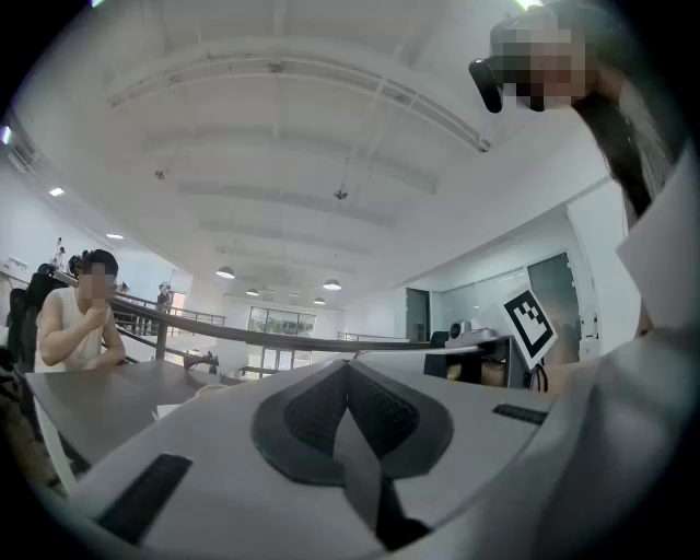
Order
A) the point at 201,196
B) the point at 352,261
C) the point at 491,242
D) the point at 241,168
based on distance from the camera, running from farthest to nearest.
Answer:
1. the point at 352,261
2. the point at 201,196
3. the point at 241,168
4. the point at 491,242

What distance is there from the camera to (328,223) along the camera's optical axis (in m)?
3.733

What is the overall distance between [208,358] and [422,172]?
340.6cm

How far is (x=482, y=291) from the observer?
321.7 cm

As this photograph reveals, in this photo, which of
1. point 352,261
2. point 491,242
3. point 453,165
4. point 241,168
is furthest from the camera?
point 352,261

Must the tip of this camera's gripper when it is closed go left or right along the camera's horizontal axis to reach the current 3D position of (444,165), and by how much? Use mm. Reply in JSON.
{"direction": "right", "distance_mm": 1549}

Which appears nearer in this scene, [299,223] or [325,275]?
[299,223]

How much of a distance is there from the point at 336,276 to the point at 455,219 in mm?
4062

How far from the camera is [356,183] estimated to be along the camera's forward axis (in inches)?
107.89

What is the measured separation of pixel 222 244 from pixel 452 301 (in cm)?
684.9

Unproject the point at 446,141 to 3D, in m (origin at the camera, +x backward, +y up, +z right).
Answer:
(-1.735, 1.973, 1.417)

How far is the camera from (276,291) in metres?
6.155

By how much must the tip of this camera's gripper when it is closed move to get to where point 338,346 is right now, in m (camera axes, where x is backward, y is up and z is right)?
(-0.915, -0.378, -0.065)

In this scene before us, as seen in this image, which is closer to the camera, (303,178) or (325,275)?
(303,178)

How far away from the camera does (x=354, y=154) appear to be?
217.2 cm

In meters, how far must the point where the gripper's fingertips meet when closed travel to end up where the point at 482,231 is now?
2.732

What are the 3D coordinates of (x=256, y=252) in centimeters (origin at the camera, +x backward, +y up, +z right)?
(-474.6, 86.0, -283.2)

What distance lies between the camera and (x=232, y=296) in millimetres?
5848

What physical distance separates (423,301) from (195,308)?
694.5cm

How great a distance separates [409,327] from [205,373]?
3.915 metres

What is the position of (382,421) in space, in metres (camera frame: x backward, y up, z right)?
(-0.073, -0.078, 0.019)

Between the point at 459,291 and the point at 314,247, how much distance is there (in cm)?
407.0

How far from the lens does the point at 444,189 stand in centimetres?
249.6

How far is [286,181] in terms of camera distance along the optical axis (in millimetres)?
2745

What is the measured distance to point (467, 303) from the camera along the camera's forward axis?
11.546ft

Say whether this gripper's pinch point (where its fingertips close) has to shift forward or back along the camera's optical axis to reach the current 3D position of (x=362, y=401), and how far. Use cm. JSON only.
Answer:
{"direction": "back", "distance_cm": 1.9}
